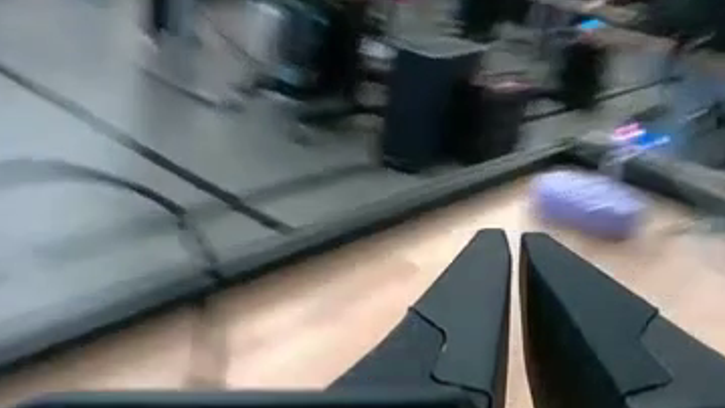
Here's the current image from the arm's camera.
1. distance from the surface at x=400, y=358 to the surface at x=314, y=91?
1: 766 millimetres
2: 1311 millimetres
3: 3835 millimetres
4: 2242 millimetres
3
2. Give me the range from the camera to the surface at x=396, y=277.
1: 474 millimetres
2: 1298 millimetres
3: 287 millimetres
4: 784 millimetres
1
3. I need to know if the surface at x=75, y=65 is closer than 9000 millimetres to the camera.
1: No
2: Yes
2
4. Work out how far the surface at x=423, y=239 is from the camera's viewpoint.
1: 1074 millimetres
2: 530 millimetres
2
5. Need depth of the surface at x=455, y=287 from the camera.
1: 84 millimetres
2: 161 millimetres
1
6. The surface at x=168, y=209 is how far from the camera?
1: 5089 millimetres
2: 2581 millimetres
2
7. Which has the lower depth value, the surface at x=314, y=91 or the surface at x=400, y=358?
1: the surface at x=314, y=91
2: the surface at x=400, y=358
2
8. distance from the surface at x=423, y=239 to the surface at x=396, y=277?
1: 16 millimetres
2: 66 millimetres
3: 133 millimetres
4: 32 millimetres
2
